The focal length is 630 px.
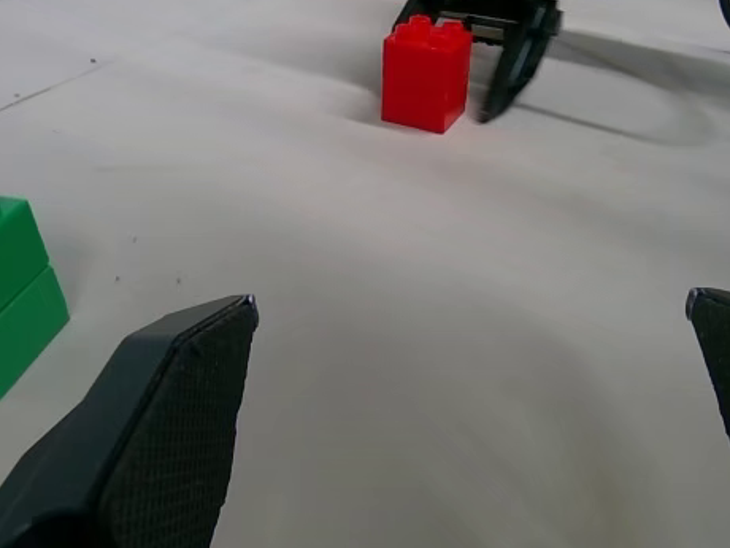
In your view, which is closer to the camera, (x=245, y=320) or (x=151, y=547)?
(x=151, y=547)

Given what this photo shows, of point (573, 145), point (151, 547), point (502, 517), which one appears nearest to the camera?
point (151, 547)

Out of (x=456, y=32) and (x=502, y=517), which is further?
(x=456, y=32)

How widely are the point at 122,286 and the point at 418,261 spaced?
92mm

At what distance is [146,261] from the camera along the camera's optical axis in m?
0.207

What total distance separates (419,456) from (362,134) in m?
0.178

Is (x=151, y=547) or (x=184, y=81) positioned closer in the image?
(x=151, y=547)

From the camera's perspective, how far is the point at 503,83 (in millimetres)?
298

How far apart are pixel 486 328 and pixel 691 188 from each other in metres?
0.134

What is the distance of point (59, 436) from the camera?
0.065m

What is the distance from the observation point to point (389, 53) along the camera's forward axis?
27.9cm

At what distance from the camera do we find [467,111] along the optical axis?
308 millimetres

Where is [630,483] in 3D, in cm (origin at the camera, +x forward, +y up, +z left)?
(13.5, -4.7, -6.0)

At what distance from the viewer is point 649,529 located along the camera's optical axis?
0.126m

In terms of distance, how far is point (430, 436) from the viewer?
14.8cm

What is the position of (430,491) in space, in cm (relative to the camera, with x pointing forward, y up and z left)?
(13.6, -4.8, -1.5)

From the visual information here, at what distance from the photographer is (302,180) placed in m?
0.250

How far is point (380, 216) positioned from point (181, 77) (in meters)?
0.169

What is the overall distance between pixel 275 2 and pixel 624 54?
0.811 feet

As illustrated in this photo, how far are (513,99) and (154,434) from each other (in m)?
0.282

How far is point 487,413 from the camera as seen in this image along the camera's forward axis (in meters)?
0.153

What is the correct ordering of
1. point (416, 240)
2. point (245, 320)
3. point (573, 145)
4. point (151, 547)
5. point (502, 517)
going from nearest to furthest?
point (151, 547)
point (245, 320)
point (502, 517)
point (416, 240)
point (573, 145)

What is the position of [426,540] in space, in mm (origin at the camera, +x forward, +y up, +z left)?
(126, -55, -13)
